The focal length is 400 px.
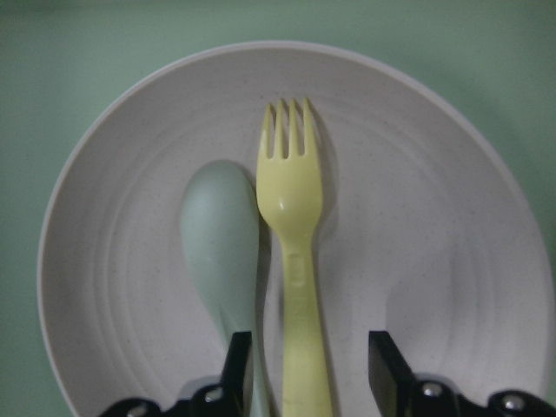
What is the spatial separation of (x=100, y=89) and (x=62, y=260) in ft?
0.266

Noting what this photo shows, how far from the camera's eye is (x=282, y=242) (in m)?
0.163

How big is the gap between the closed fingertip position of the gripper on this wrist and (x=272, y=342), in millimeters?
23

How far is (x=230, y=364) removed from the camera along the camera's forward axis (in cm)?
13.1

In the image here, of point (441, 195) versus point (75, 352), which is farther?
point (75, 352)

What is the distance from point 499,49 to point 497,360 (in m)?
0.115

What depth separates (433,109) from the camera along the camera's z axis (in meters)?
0.137

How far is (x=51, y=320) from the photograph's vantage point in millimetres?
175

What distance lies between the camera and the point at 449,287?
0.158 m

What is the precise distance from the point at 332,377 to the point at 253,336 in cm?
3.8

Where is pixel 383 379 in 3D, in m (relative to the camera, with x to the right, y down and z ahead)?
(0.036, 0.057, 0.137)

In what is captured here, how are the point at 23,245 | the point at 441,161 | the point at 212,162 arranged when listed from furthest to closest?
the point at 23,245 → the point at 212,162 → the point at 441,161

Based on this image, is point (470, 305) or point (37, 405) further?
point (37, 405)

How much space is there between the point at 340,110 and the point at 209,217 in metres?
0.067

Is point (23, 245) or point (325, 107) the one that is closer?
point (325, 107)

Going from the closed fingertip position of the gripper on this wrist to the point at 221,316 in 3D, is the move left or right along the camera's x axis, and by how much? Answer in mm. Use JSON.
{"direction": "left", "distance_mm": 37}

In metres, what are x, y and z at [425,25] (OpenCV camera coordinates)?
(0.057, -0.071, 0.156)

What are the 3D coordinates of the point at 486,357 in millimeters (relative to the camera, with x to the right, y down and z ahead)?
(78, 56, 151)

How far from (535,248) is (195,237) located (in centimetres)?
12.6

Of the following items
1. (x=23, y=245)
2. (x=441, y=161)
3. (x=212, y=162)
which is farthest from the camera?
(x=23, y=245)

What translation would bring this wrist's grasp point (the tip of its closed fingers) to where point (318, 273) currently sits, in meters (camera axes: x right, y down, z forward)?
(0.004, -0.031, 0.010)

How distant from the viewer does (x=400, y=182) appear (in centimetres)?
15.8

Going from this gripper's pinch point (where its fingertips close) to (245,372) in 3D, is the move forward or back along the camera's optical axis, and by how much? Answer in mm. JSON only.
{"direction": "back", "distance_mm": 28}

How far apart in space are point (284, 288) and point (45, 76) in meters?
0.156

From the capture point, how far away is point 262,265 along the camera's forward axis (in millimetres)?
175

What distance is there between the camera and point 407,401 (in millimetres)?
113

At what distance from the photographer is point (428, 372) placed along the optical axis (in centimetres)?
16.2
